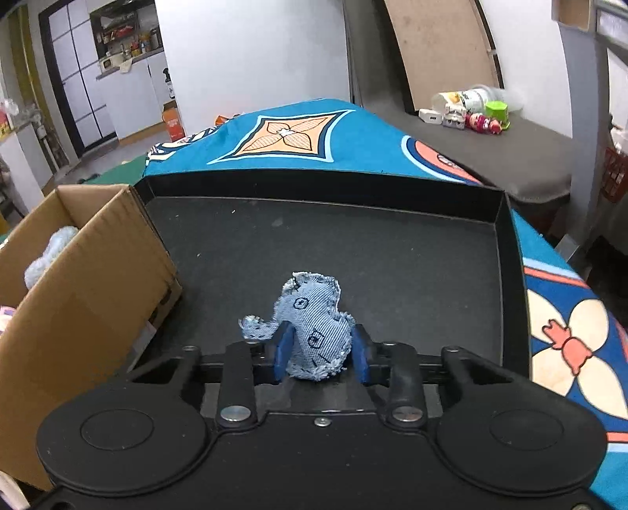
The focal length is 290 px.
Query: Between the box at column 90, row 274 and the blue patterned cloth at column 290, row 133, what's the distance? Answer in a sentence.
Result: Measured point to point, the box at column 90, row 274 and the blue patterned cloth at column 290, row 133 are 36.3 cm apart.
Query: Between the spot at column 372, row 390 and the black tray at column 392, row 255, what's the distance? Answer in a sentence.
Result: Measured point to point, the spot at column 372, row 390 and the black tray at column 392, row 255 are 10.0 cm apart.
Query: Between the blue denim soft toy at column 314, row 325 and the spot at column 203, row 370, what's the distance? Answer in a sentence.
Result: Measured point to point, the blue denim soft toy at column 314, row 325 and the spot at column 203, row 370 are 6.3 cm apart.
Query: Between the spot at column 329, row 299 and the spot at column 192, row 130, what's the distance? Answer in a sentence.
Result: Measured point to point, the spot at column 329, row 299 and the spot at column 192, row 130 are 144.9 cm apart.
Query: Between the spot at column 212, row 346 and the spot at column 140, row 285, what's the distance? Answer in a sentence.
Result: Measured point to point, the spot at column 212, row 346 and the spot at column 140, row 285 are 6.1 cm apart.
